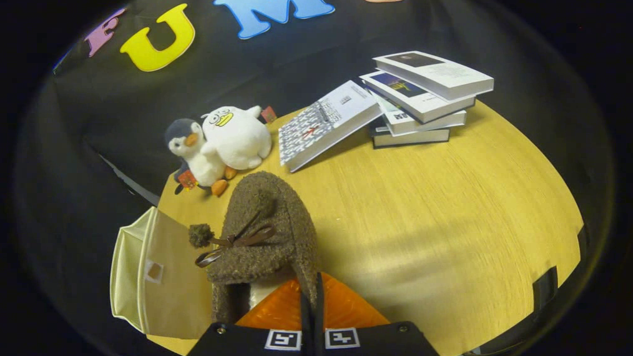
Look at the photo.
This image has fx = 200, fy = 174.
(1) The wooden table at column 437, row 213 — depth (millimetres)? A rough figure will do.
Solution: 278 millimeters
(2) Which one is closer up, the cream storage box at column 157, row 275 or the stacked books at column 425, row 97?
Solution: the cream storage box
(3) does pixel column 459, row 128 sit further than 600 millimeters away from the lens
Solution: no
(4) does pixel column 165, row 125 exceed 420 millimeters in distance from the camera
Solution: yes
